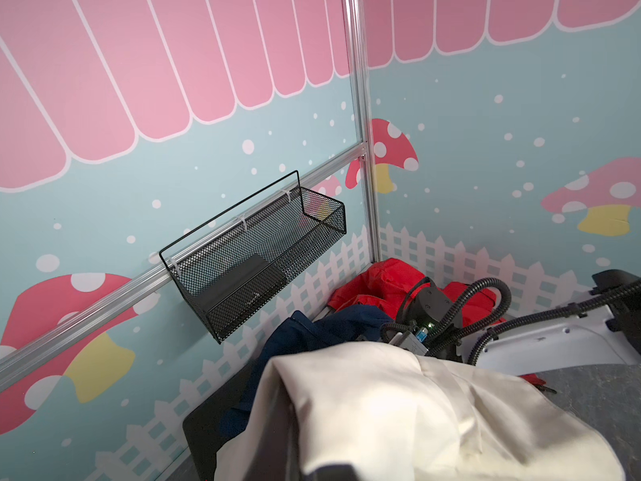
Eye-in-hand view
The scene depth at the surface at column 193, row 241 is 565 mm.
The surface at column 145, row 67 sits 435 mm from the camera.
Taking depth into account, the surface at column 268, row 77 and the surface at column 75, row 385 are 695 mm apart.
